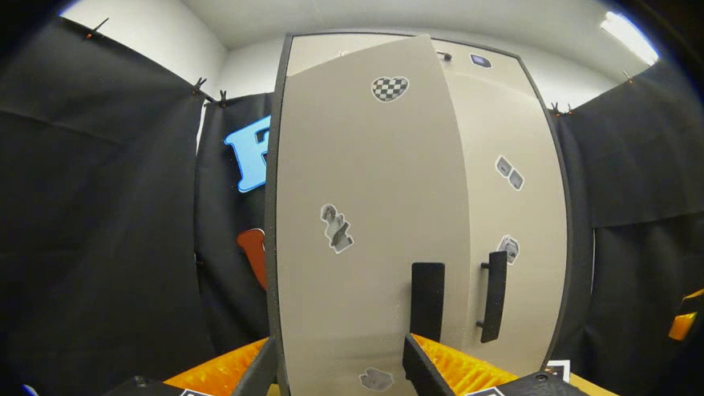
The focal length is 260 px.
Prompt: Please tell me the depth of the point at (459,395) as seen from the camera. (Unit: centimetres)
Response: 6.4

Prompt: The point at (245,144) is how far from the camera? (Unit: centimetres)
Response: 92.7

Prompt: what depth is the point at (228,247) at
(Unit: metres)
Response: 0.861

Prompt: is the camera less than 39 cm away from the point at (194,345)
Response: no

